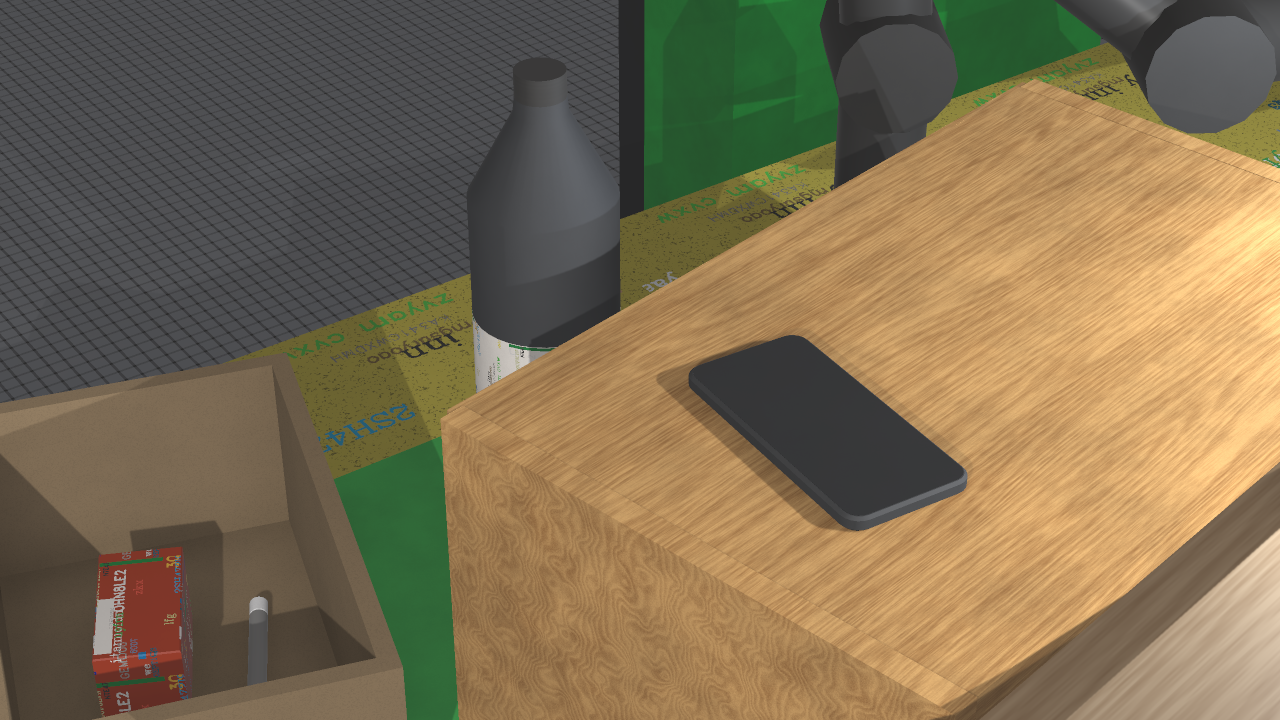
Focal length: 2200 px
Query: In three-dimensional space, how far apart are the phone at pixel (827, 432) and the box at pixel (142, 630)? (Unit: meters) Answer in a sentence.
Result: The distance separating the phone at pixel (827, 432) and the box at pixel (142, 630) is roughly 0.42 meters.
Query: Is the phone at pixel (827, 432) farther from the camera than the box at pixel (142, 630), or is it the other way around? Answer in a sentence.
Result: Checking the phone at pixel (827, 432) against the box at pixel (142, 630), the farther from the camera turns out to be the box.
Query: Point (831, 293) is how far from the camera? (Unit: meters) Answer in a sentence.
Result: As far as I can tell, point (831, 293) is 1.14 meters from the camera.
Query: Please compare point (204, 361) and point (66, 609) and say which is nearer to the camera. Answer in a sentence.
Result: Between point (66, 609) and point (204, 361), the nearer to the camera turns out to be point (66, 609).
